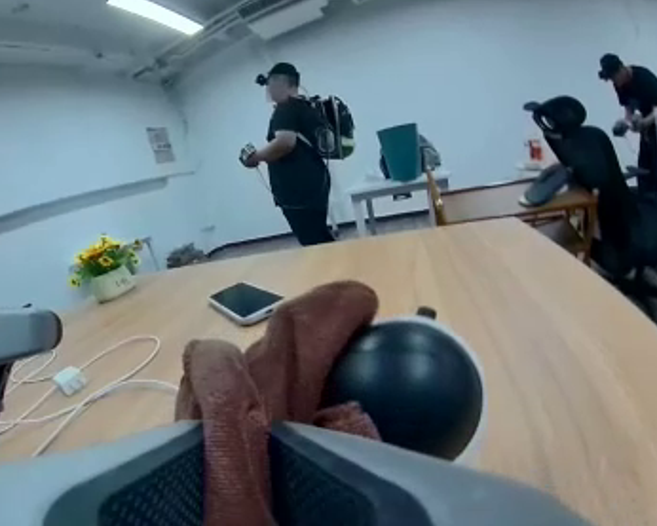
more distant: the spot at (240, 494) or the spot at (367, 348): the spot at (367, 348)
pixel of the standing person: (299, 160)
